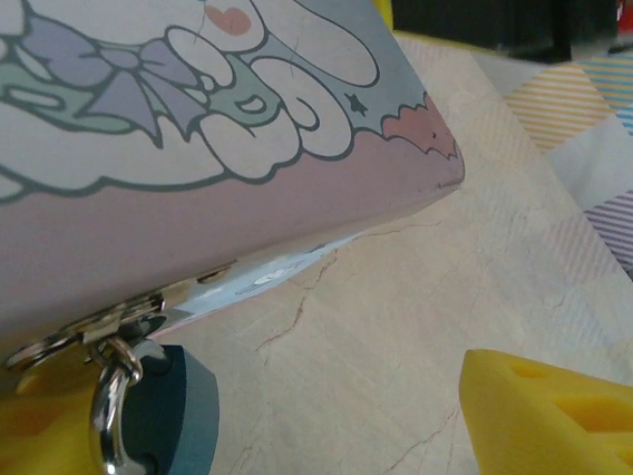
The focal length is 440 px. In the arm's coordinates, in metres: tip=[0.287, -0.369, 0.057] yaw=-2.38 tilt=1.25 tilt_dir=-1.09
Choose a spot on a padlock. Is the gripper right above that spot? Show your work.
Padlock: pixel (161, 407)
Going straight down, the gripper lands at: (217, 413)
Offset right in the picture ≈ -0.029 m
Offset up in the picture ≈ -0.010 m
Picture right, in the arm's axes = (cos(yaw), sin(yaw)) = (cos(-2.38), sin(-2.38)) = (-0.724, -0.690)
Picture up, in the arm's axes = (-sin(yaw), cos(yaw)) = (0.690, -0.724)
Move = offset right × picture right + offset up × picture up = -0.029 × (-0.724, -0.690) + (-0.010) × (0.690, -0.724) = (0.014, 0.027) m
Target = tip + move = (0.287, -0.369) + (0.014, 0.027) = (0.301, -0.342) m
Length of the move = √(0.014² + 0.027²) = 0.030 m
Lined up (within 0.02 m)? 0.030 ≥ 0.02, so no
